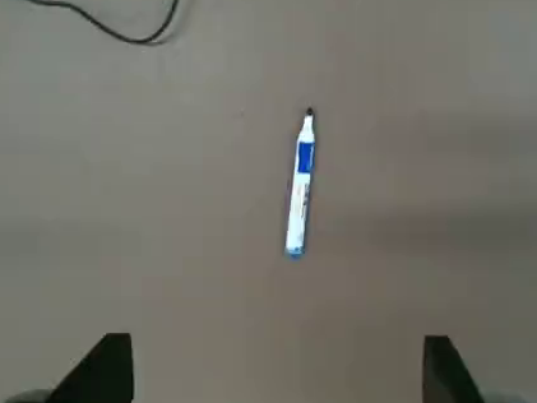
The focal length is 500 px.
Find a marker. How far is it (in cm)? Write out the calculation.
Location: (306, 142)
Edge pixels: (293, 256), (309, 108)
Span in the image = √((309 - 293)² + (256 - 108)²) = 149 px
True span ≈ 13.6 cm
Depth = focal length · true span / span in the image = 500 · 13.6 / 149 = 45.6 cm
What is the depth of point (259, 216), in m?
0.462
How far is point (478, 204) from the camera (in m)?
0.456
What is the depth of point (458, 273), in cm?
46.7
